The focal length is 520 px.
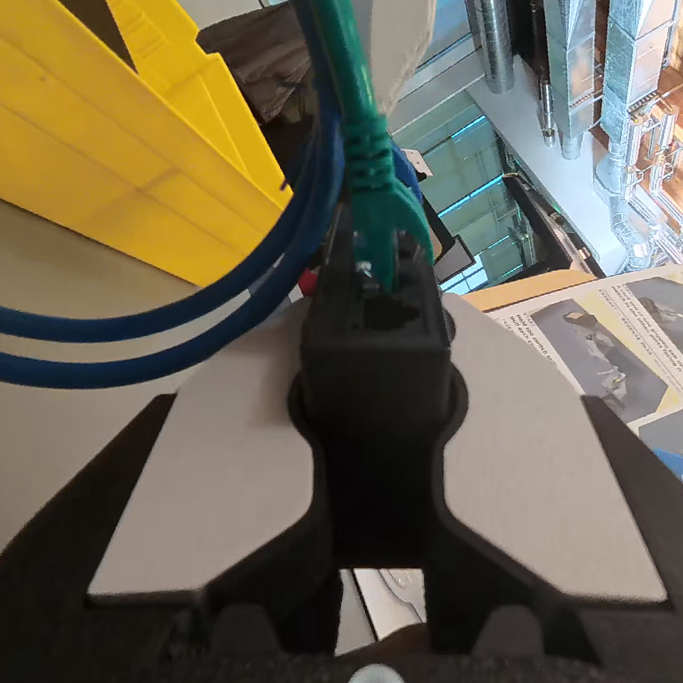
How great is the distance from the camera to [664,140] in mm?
4049

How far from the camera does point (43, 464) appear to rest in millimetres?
215

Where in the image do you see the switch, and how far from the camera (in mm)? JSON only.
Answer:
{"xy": [376, 365], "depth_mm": 81}

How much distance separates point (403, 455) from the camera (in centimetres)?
8.8

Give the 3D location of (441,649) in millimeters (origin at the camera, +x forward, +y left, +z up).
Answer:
(96, -19, -58)

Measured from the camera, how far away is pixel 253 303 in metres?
0.120

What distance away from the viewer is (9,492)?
196mm

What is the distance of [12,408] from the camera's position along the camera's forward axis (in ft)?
0.713

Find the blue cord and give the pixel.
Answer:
[32,326]

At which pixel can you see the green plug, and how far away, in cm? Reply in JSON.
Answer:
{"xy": [379, 205], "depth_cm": 8.9}

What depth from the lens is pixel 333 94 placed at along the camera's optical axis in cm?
9.6

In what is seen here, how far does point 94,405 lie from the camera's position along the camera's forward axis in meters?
0.258
